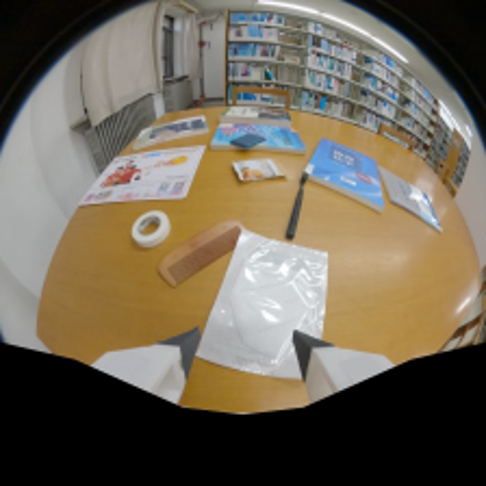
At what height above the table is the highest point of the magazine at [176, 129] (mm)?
19 mm
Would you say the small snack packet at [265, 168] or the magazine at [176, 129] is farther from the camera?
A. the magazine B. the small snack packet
A. the magazine
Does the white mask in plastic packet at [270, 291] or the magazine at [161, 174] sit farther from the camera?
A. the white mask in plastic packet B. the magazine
B. the magazine
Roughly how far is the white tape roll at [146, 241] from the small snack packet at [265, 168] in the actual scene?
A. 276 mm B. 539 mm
A. 276 mm
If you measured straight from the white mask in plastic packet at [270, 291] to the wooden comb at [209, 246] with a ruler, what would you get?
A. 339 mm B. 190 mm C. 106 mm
C. 106 mm
